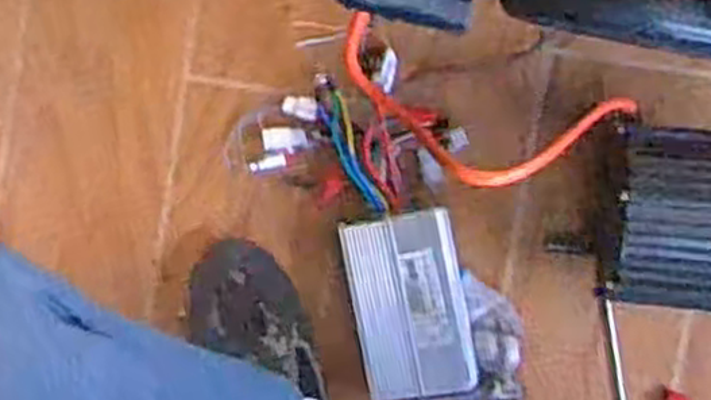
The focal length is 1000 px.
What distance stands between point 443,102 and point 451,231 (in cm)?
10.9

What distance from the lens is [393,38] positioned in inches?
32.40

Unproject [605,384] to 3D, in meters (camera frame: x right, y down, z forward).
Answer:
(0.206, 0.152, 0.822)

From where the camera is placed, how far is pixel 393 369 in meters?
0.79

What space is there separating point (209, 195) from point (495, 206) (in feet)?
0.79

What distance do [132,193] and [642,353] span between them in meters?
0.44

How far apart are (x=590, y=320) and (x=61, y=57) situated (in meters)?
0.50

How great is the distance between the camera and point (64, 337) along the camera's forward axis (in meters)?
0.48

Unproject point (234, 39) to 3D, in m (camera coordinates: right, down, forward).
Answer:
(-0.101, -0.133, 0.833)

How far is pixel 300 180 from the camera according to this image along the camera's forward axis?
2.727 feet

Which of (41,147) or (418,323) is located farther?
(41,147)

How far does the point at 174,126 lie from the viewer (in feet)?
2.78

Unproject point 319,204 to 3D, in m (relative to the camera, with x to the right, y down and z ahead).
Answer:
(-0.030, 0.004, 0.829)

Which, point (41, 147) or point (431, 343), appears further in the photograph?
point (41, 147)

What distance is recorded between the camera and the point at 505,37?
81.1 cm

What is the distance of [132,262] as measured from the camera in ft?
2.79

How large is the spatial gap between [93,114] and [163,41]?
3.45 inches

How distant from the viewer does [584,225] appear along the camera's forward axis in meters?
0.81

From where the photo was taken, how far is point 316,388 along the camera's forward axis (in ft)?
2.58

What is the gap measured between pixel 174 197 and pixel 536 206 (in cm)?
30.3
